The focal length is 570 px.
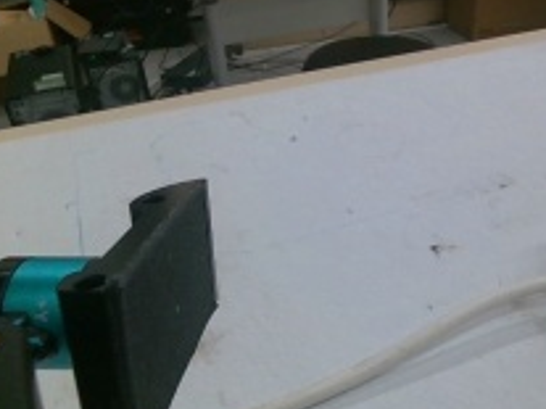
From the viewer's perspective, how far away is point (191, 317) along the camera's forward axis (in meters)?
0.099

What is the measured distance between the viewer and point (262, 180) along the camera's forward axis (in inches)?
14.43

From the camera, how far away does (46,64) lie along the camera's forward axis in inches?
64.56

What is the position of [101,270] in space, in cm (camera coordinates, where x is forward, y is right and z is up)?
(8.0, -2.2, -0.9)

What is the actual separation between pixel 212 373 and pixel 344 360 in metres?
0.054

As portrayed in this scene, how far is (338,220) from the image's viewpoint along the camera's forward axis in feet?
1.050

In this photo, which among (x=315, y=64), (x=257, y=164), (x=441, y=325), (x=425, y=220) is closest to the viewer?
(x=441, y=325)

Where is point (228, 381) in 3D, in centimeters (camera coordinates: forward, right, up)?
(23.5, -1.7, -7.1)

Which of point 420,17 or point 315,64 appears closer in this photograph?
point 315,64

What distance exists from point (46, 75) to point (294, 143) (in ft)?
4.395

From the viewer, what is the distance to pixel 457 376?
22.0 cm

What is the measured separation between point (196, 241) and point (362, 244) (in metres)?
0.204

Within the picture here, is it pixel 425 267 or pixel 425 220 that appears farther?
pixel 425 220

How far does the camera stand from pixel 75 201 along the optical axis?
1.208 ft

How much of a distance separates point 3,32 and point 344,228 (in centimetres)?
221.6

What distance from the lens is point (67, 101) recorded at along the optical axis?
4.884 ft

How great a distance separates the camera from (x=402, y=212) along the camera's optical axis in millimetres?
320

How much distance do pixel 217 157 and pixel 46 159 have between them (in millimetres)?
121

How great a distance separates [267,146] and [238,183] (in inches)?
2.02

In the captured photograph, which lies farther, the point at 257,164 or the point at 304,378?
the point at 257,164

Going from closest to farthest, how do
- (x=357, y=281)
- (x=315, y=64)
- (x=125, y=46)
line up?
(x=357, y=281), (x=315, y=64), (x=125, y=46)

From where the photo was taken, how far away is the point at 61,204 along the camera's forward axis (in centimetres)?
36.8

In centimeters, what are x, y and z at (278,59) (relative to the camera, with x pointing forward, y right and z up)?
(235.8, 2.8, 59.0)
